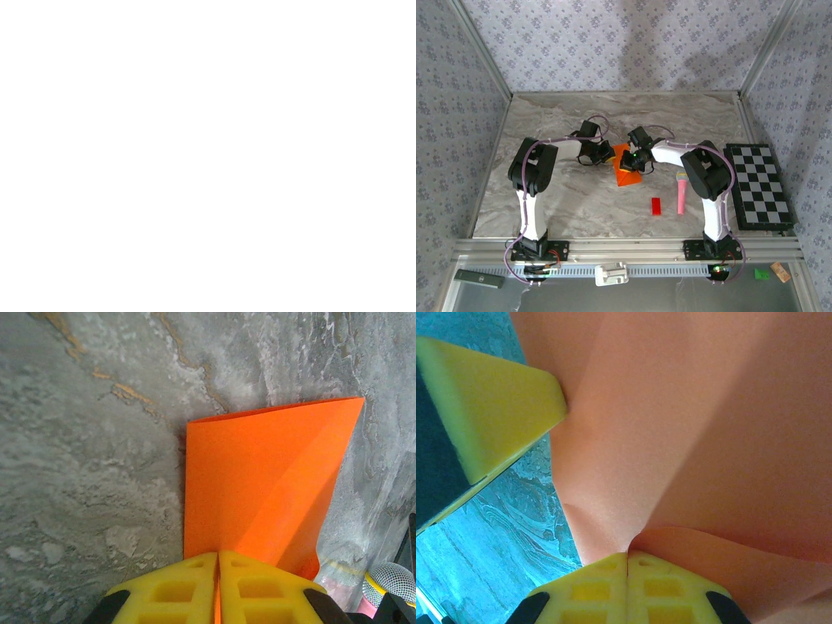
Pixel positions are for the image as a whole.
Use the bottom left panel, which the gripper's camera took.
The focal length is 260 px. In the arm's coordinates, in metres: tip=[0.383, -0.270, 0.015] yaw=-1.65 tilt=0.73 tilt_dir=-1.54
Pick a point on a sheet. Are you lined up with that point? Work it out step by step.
Sheet: pixel (261, 481)
Where the gripper would land if lowered straight down: (214, 564)
Gap right in the image ≈ 0.020 m
Gap up in the image ≈ 0.028 m
Image right, in the arm's axes = (cos(yaw), sin(yaw)) = (cos(-1.65), sin(-1.65)) = (-0.079, -0.997)
Image up, in the arm's axes = (-sin(yaw), cos(yaw)) = (0.997, -0.079)
Move = gap right × image right + gap up × image up = 0.020 × (-0.079, -0.997) + 0.028 × (0.997, -0.079) = (0.026, -0.022) m
Goal = tip + move = (0.383, -0.270) + (0.026, -0.022) = (0.409, -0.292) m
Distance to move = √(0.026² + (-0.022)²) = 0.034 m
Lined up (within 0.02 m)? 0.034 ≥ 0.02, so no
